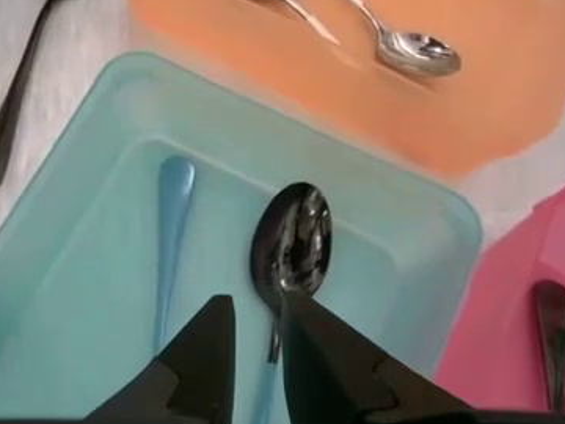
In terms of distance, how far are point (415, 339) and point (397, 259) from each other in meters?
0.047

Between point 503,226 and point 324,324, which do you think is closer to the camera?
point 324,324

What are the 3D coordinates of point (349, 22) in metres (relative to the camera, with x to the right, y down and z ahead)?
(0.042, -0.124, 0.347)

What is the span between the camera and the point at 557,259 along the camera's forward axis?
1.005ft

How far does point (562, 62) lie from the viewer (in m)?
0.284

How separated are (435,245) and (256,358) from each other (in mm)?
110

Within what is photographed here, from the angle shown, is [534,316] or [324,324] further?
[534,316]

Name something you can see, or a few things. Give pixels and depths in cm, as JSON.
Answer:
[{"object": "teal plastic tray", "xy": [71, 228], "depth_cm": 26.4}, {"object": "teal handle", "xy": [291, 247], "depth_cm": 25.8}]

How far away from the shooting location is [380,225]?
0.293 meters

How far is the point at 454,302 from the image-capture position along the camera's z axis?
0.234m

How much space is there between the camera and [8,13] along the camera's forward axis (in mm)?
307

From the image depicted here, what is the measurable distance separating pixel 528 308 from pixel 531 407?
0.170ft

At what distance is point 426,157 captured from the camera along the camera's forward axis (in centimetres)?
31.6

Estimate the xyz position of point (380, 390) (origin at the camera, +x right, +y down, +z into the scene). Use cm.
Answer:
(1.2, 2.3, 6.7)

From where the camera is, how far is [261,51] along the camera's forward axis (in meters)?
0.306

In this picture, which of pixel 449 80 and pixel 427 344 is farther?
pixel 449 80

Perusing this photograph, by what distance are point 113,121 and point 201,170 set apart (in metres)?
0.058

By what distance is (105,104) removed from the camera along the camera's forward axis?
0.803 feet
